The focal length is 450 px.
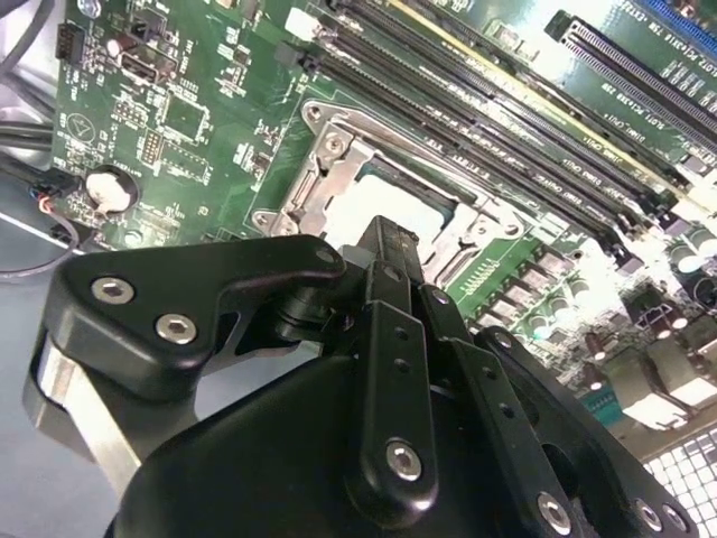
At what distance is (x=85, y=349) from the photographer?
0.229 feet

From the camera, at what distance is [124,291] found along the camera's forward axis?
75mm

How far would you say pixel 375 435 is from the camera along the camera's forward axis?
0.067 metres

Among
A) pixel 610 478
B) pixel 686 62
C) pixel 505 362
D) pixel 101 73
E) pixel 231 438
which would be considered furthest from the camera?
pixel 101 73

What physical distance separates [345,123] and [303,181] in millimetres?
30

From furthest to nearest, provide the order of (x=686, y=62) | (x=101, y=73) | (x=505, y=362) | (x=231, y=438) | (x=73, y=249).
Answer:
(x=73, y=249)
(x=101, y=73)
(x=686, y=62)
(x=505, y=362)
(x=231, y=438)

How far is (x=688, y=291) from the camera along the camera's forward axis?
0.627 ft

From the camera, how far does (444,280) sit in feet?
0.673

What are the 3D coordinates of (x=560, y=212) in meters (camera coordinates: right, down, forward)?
(0.083, -0.022, 0.179)

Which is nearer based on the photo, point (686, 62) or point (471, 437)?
point (471, 437)

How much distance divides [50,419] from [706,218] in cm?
22.3

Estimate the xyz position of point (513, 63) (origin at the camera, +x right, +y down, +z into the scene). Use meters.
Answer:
(0.054, -0.070, 0.152)

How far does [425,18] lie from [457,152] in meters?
0.049

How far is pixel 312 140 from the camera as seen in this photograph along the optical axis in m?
0.179

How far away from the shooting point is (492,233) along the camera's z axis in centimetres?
18.9

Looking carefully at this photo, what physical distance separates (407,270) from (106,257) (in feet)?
0.274

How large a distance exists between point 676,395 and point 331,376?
187 mm

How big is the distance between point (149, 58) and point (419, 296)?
132 mm

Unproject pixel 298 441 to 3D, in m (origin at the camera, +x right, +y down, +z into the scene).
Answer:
(-0.009, 0.027, 0.069)

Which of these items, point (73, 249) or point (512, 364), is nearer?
point (512, 364)

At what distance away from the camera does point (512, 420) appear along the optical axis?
8.3cm

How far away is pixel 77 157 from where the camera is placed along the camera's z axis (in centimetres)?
19.8

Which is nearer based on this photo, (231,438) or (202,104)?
(231,438)
